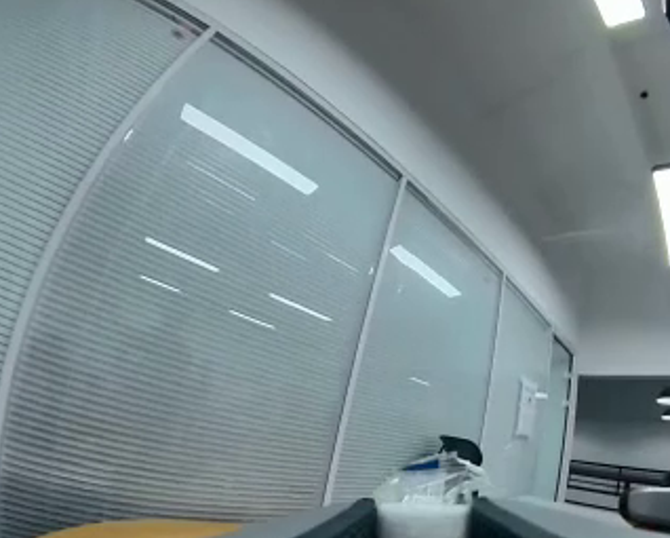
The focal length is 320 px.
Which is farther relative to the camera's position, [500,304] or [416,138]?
[500,304]

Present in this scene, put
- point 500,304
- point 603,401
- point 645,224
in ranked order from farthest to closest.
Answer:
1. point 603,401
2. point 645,224
3. point 500,304

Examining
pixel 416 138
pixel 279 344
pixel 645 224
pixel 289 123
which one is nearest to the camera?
pixel 279 344

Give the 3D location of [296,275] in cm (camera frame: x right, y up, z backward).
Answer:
(-14.5, -2.2, -121.2)

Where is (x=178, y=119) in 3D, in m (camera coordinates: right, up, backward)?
(-0.540, 0.519, -1.078)

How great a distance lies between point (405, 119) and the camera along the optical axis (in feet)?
5.802

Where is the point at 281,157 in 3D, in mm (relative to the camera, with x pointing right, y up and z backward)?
(-214, 436, -1284)

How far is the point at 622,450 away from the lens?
4225 millimetres

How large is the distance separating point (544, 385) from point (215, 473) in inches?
107.14

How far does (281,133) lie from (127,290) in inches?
31.62

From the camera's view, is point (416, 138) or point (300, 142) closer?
point (300, 142)

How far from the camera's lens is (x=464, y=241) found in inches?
74.70

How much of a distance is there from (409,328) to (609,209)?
99.86 inches

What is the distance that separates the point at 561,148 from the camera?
86.92 inches

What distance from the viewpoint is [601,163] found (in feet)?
6.903

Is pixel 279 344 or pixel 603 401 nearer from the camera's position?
pixel 279 344

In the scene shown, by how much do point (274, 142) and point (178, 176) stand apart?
40.1 cm

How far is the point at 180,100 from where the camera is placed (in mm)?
1092

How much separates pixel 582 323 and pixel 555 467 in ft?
5.895

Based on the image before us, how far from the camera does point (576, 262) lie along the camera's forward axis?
3.096 m

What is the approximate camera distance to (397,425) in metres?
1.299

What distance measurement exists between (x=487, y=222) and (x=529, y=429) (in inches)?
67.40

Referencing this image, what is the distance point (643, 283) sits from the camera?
2662 mm
